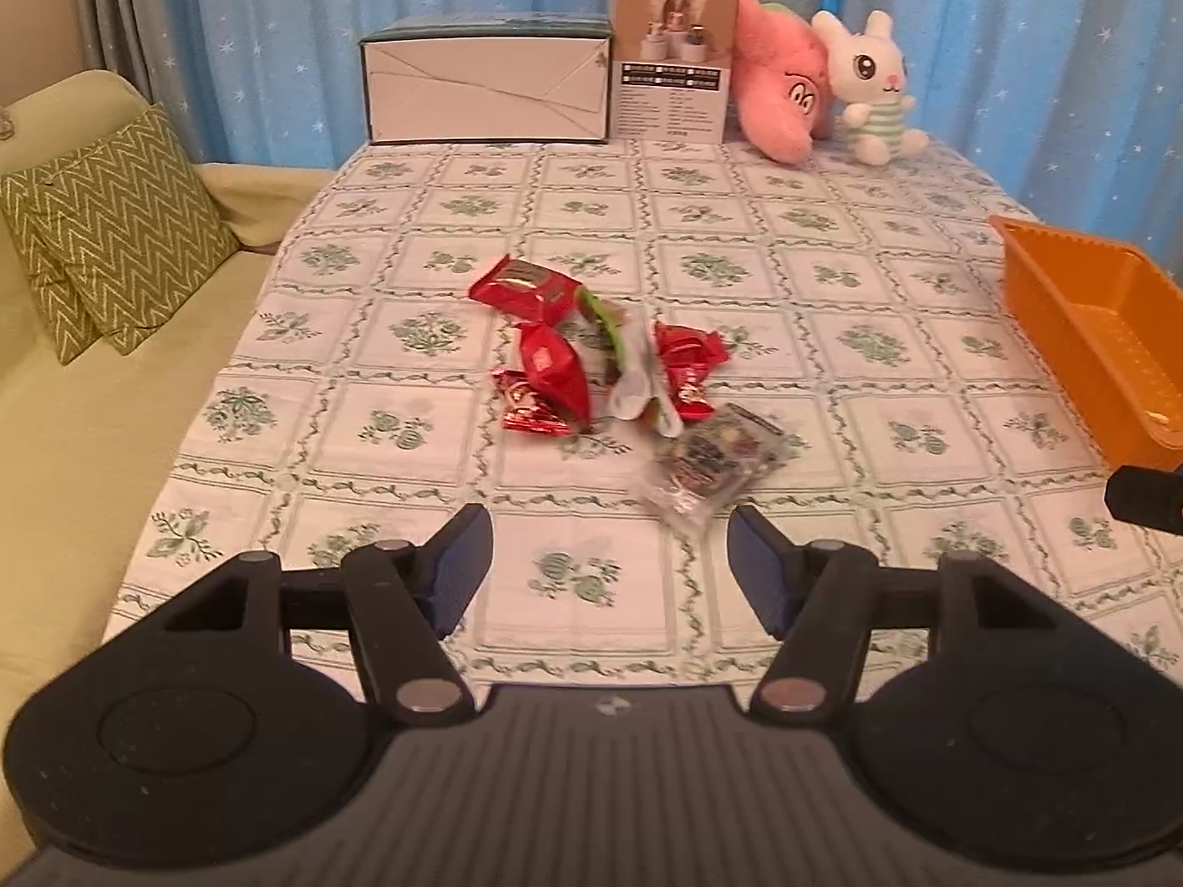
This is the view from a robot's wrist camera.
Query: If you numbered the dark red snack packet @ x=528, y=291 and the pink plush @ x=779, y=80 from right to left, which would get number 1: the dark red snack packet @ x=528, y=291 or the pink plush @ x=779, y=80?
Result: the pink plush
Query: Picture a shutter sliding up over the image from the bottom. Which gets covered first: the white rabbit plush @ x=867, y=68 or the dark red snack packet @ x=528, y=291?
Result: the dark red snack packet
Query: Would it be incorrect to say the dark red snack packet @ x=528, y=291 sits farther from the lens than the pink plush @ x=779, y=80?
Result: yes
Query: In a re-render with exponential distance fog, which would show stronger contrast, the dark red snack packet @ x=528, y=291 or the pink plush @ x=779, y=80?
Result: the dark red snack packet
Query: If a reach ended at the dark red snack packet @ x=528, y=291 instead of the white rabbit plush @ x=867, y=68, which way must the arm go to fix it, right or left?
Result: right
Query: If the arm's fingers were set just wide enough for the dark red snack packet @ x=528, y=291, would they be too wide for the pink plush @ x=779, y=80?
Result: no
